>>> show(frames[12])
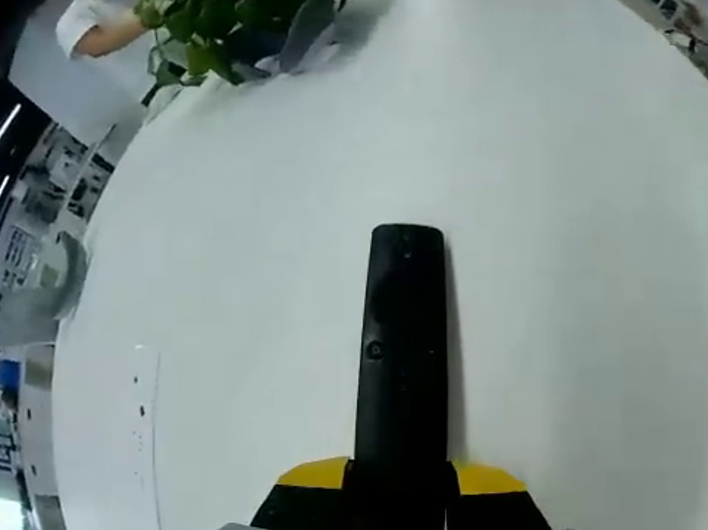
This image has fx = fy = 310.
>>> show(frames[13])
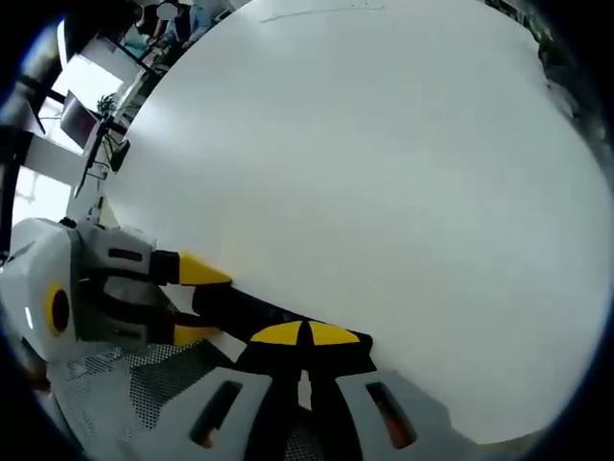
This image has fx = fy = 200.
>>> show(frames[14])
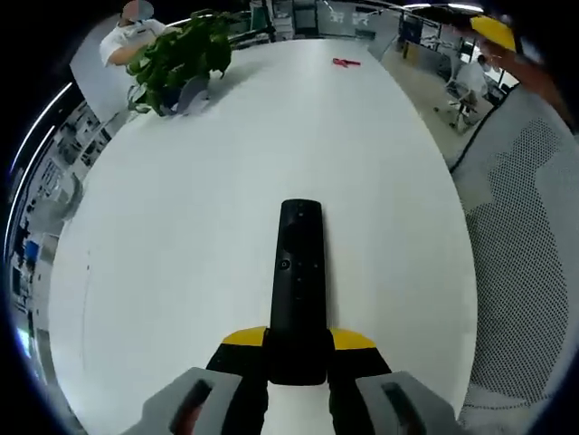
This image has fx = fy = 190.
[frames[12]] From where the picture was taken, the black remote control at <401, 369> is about 118 millimeters away.
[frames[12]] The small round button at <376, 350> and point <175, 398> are 198 millimeters apart.
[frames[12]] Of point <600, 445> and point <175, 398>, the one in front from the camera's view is point <600, 445>.
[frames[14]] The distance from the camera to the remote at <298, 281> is 122 millimeters.
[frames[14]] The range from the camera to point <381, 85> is 297 millimeters.
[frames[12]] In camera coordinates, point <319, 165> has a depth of 225 millimeters.
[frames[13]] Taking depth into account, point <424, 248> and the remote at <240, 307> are 140 millimeters apart.
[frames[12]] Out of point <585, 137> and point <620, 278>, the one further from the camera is point <585, 137>.
